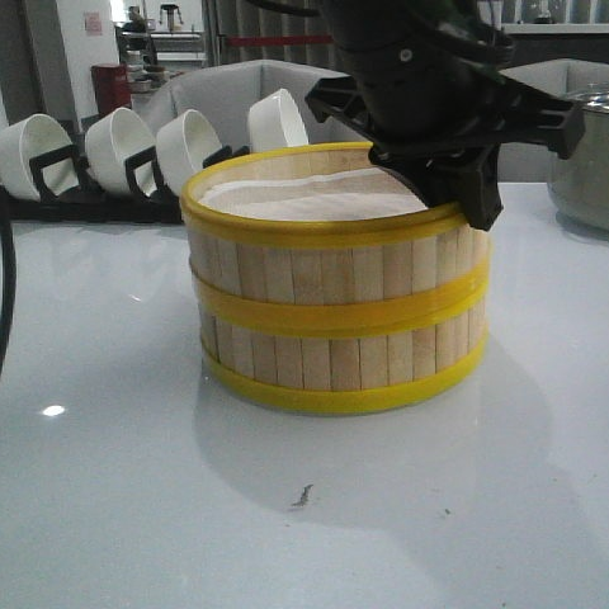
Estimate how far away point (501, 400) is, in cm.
42.1
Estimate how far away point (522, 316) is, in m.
0.538
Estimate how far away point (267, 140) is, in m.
0.725
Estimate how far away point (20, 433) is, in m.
0.390
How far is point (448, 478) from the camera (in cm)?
35.1
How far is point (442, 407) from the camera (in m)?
0.415
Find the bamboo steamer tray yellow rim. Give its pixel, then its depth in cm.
(329, 235), 35.1 cm
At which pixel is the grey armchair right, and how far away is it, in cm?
(519, 163), 108.2 cm
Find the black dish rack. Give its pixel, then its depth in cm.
(61, 184), 85.2 cm
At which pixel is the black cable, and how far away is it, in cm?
(9, 264), 64.6 cm
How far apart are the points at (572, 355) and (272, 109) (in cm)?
46.0
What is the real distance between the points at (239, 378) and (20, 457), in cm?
13.3
